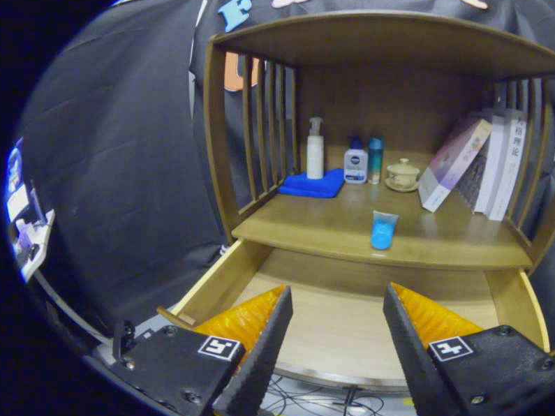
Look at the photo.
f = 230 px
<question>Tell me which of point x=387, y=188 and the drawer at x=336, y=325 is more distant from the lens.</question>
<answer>point x=387, y=188</answer>
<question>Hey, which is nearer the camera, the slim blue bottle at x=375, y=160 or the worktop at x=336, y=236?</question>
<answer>worktop</answer>
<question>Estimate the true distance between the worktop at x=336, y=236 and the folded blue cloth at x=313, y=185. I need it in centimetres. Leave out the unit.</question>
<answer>19.6</answer>
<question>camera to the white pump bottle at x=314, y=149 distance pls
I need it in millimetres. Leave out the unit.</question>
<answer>555</answer>
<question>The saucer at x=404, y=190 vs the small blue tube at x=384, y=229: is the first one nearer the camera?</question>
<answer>No.</answer>
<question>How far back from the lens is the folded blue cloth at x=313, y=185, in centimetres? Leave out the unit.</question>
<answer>51.2</answer>
